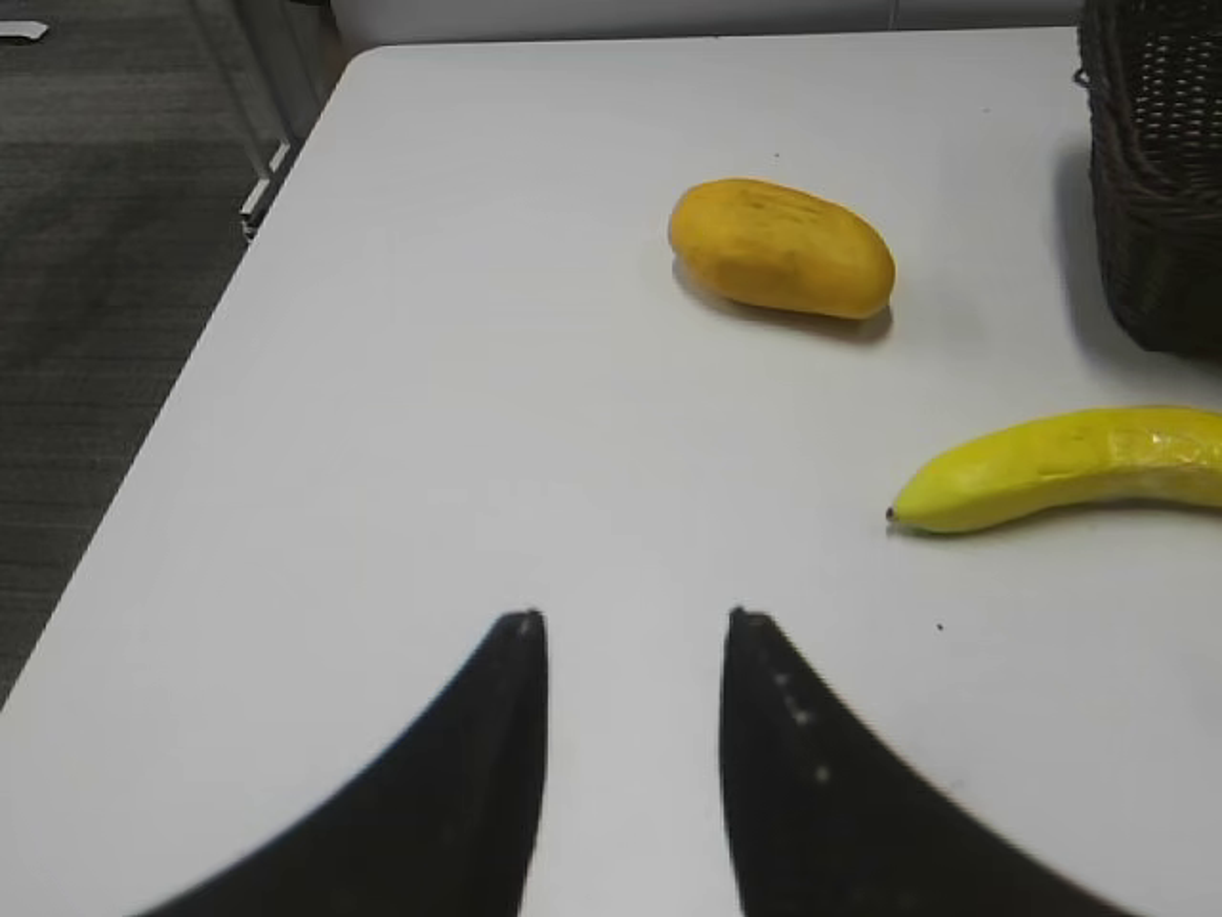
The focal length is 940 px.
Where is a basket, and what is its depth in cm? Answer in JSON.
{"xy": [1156, 172], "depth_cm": 35.6}
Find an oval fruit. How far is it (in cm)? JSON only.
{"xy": [781, 251], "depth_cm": 41.2}
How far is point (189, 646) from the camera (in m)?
0.36
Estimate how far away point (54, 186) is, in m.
1.75
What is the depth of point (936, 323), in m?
0.44
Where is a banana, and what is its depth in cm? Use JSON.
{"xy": [1070, 465], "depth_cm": 34.8}
